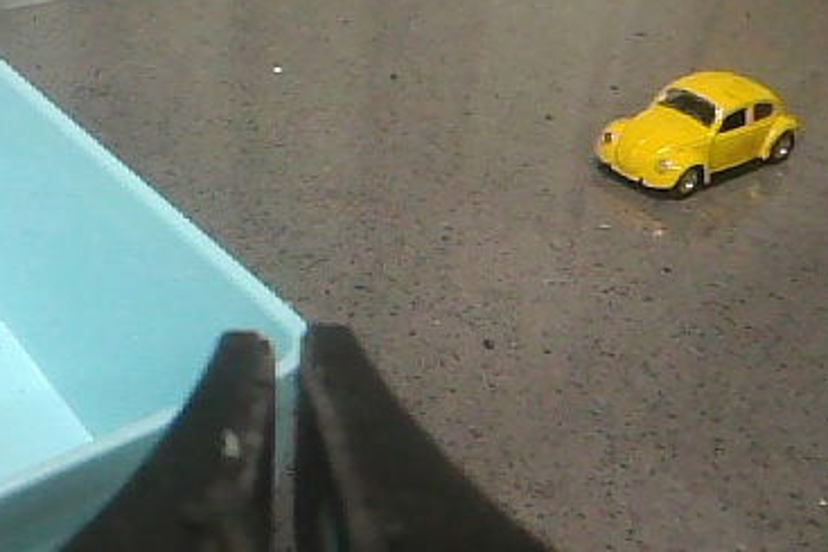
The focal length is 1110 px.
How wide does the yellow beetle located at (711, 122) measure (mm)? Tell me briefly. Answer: 52 mm, roughly.
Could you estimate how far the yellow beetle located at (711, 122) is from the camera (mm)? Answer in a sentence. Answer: It's 517 mm away.
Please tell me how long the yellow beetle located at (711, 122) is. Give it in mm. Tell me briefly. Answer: Best guess, 89 mm.
